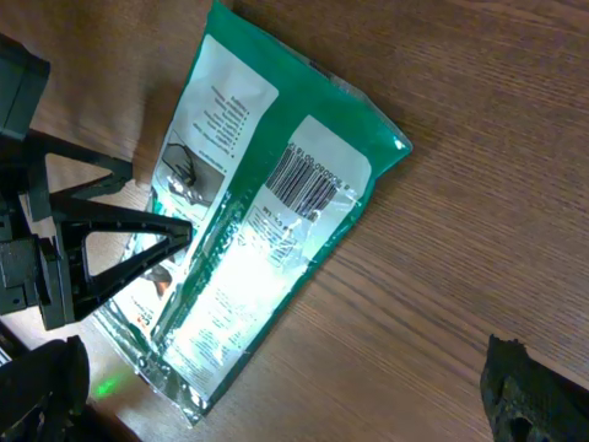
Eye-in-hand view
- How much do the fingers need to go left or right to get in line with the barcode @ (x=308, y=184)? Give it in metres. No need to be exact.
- To be in line with the barcode @ (x=308, y=184), the fingertips should slide 0.02 metres to the right.
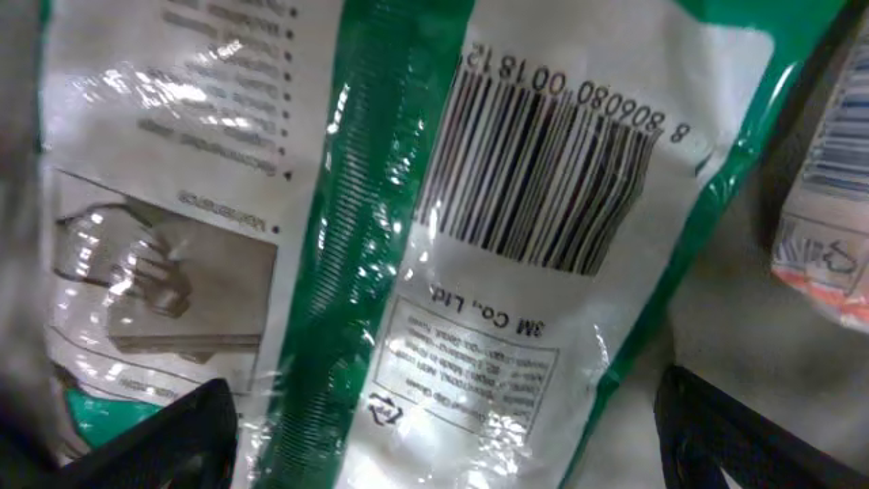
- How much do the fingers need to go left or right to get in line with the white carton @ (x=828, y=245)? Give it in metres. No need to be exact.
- To be in line with the white carton @ (x=828, y=245), the fingertips should slide 0.06 metres to the right.
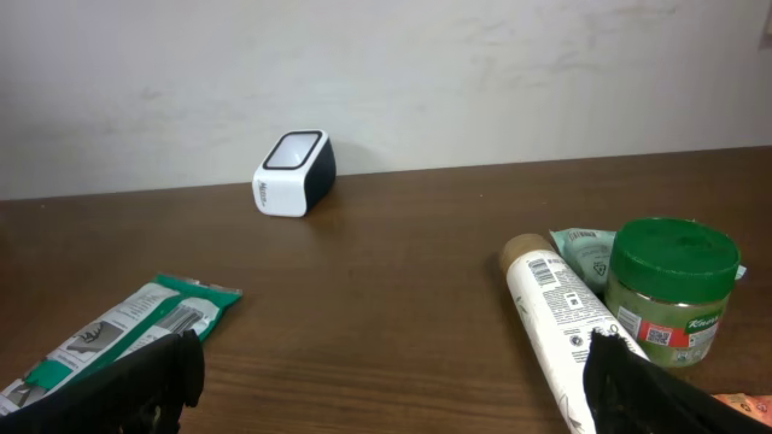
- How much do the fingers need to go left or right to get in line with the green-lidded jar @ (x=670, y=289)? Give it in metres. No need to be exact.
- To be in line with the green-lidded jar @ (x=670, y=289), the fingertips should slide 0.17 metres to the right.
